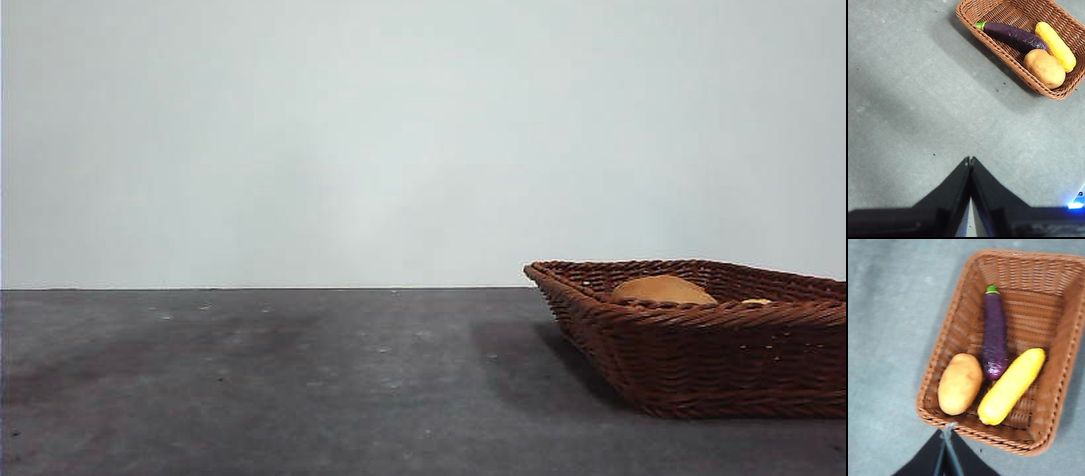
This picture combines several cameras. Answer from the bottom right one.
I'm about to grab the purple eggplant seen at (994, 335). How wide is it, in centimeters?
3.5 cm
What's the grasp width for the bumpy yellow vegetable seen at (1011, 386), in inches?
1.6 in
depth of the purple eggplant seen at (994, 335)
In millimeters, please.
403 mm
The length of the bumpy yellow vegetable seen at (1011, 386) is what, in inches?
5.3 in
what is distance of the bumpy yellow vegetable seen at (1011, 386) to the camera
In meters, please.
0.373 m
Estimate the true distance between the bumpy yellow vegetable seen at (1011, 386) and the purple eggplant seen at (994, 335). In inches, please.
3.3 in
